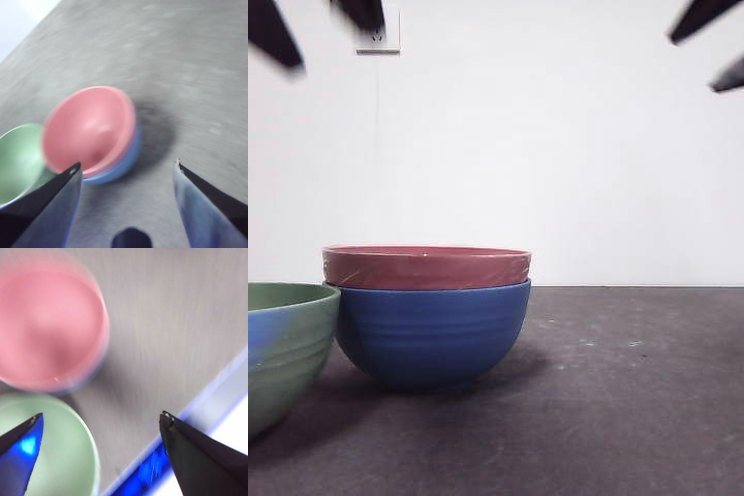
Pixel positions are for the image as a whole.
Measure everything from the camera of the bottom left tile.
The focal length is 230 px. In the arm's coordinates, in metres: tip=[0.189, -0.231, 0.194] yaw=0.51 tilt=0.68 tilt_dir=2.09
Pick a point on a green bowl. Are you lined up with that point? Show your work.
Green bowl: at (57, 454)
Where the gripper would land, going straight down: (104, 437)
Error right in the picture ≈ -0.062 m
Error up in the picture ≈ -0.020 m
Picture right, in the arm's axes = (cos(yaw), sin(yaw)) = (cos(0.51), sin(0.51)) = (0.873, 0.488)
Picture up, in the arm's axes = (-sin(yaw), cos(yaw)) = (-0.488, 0.873)
Move = error right · picture right + error up · picture up = -0.062 · (0.873, 0.488) + (-0.020) · (-0.488, 0.873) = (-0.044, -0.048) m
Goal = tip + move = (0.189, -0.231) + (-0.044, -0.048) = (0.145, -0.279) m
Length of the move = √((-0.044)² + (-0.048)²) = 0.065 m
Lined up (within 0.02 m)? 0.065 ≥ 0.02, so no
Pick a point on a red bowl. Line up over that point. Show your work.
Red bowl: at (38, 325)
Where the gripper would land, going straight down: (104, 437)
Error right in the picture ≈ -0.089 m
Error up in the picture ≈ 0.147 m
Picture right, in the arm's axes = (cos(yaw), sin(yaw)) = (cos(0.51), sin(0.51)) = (0.873, 0.488)
Picture up, in the arm's axes = (-sin(yaw), cos(yaw)) = (-0.488, 0.873)
Move = error right · picture right + error up · picture up = -0.089 · (0.873, 0.488) + 0.147 · (-0.488, 0.873) = (-0.149, 0.085) m
Goal = tip + move = (0.189, -0.231) + (-0.149, 0.085) = (0.040, -0.146) m
Length of the move = √((-0.149)² + 0.085²) = 0.172 m
Already lined up (within 0.02 m)? 0.172 ≥ 0.02, so no
